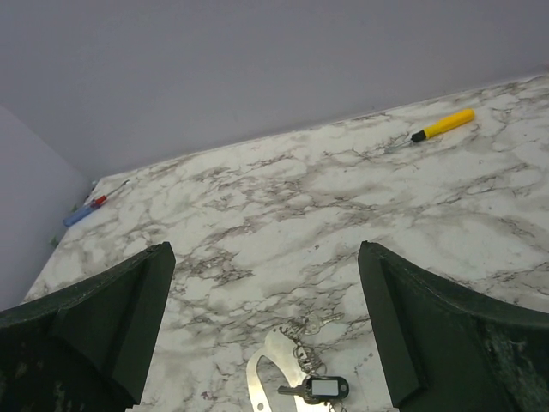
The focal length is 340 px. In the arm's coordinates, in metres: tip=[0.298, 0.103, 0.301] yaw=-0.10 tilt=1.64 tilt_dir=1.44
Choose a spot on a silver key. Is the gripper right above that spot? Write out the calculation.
Silver key: pixel (315, 322)
Spot straight below the gripper: (381, 408)
Gap right in the image ≈ -0.060 m
Gap up in the image ≈ 0.103 m
Image right, in the arm's axes = (cos(yaw), sin(yaw)) = (cos(-0.10), sin(-0.10)) = (0.995, -0.100)
Image up, in the arm's axes = (-sin(yaw), cos(yaw)) = (0.100, 0.995)
Move = gap right × image right + gap up × image up = -0.060 × (0.995, -0.100) + 0.103 × (0.100, 0.995) = (-0.049, 0.108) m
Target = tip + move = (0.298, 0.103) + (-0.049, 0.108) = (0.249, 0.211) m
Distance to move = √((-0.049)² + 0.108²) = 0.119 m
Lined up (within 0.02 m)? 0.119 ≥ 0.02, so no
